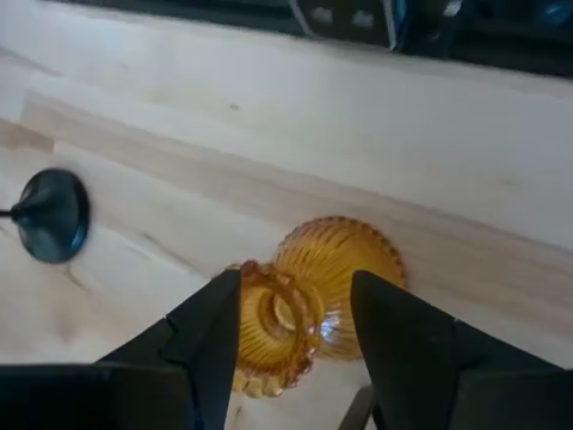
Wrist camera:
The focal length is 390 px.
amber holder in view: Yes.
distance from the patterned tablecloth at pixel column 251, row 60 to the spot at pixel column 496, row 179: Not in the image.
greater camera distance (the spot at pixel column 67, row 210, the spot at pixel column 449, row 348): The spot at pixel column 67, row 210.
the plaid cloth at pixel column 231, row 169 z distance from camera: Not in frame.
